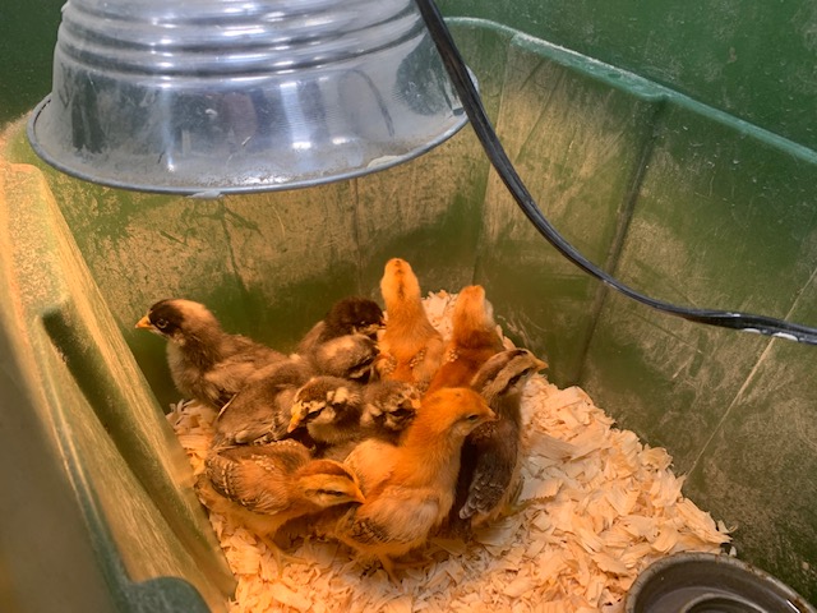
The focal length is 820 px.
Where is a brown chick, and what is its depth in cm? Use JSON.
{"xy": [409, 478], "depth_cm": 50.6}
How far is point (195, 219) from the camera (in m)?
0.604
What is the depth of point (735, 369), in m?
0.538
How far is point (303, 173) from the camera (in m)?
0.279
